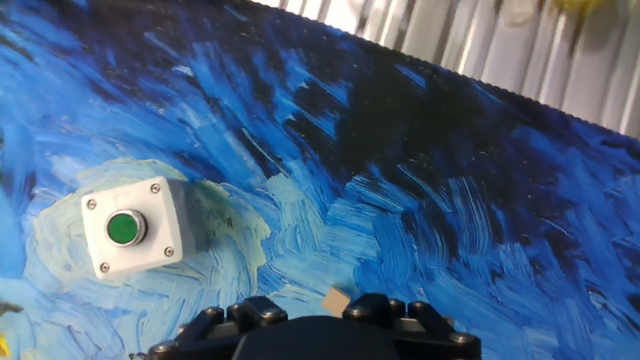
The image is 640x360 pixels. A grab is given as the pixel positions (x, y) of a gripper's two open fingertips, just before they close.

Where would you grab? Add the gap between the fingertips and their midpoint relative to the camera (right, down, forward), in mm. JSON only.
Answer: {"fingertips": [[132, 177], [148, 278]], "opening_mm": 82, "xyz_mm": [-147, 41, 364]}

